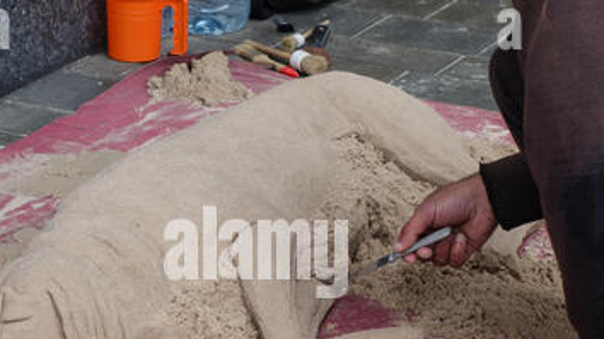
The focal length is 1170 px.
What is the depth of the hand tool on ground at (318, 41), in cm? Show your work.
Endpoints: (327, 20), (324, 67)
Actual size ≈ 27.4 cm
Size in the image = sqrt((327 - 324)^2 + (67 - 20)^2) = 47 px
Depth = focal length * actual size / size in the image = 1170 * 27.4 / 47 = 682.1 cm
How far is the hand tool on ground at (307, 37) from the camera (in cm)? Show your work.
Endpoints: (280, 48), (331, 29)
Actual size ≈ 30.2 cm
Size in the image = sqrt((331 - 280)^2 + (48 - 29)^2) = 54 px
Depth = focal length * actual size / size in the image = 1170 * 30.2 / 54 = 654.3 cm
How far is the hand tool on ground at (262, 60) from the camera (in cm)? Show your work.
Endpoints: (235, 45), (298, 77)
Actual size ≈ 37.7 cm
Size in the image = sqrt((298 - 235)^2 + (77 - 45)^2) = 71 px
Depth = focal length * actual size / size in the image = 1170 * 37.7 / 71 = 621.3 cm
